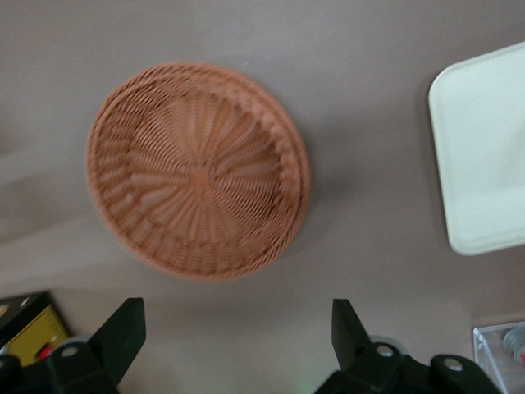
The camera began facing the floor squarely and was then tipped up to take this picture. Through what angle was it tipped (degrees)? 21
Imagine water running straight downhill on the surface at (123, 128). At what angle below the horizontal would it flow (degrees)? 59
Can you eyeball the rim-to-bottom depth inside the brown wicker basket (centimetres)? 4.5
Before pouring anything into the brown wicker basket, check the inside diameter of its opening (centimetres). 27.5
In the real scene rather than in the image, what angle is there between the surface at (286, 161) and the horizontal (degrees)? 59
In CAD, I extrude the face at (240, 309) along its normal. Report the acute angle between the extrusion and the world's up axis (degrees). 0
